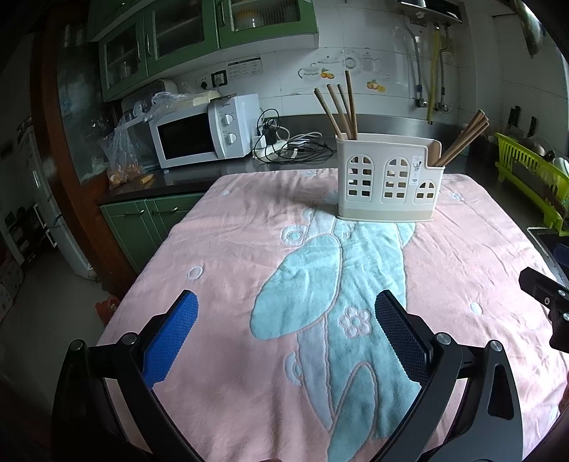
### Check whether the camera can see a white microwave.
Yes.

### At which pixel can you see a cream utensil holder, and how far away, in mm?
(389, 178), 317 millimeters

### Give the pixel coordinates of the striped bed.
Striped bed not visible.

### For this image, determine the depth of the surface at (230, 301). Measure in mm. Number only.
260

